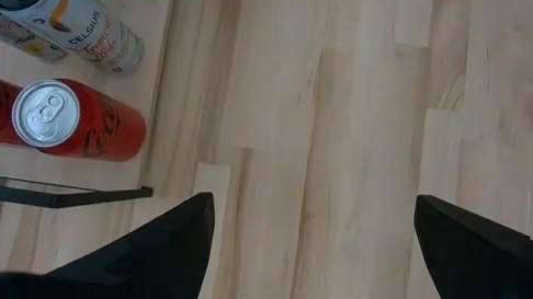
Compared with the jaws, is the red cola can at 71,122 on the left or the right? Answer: left
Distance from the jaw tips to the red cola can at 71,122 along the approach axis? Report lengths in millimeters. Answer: 168
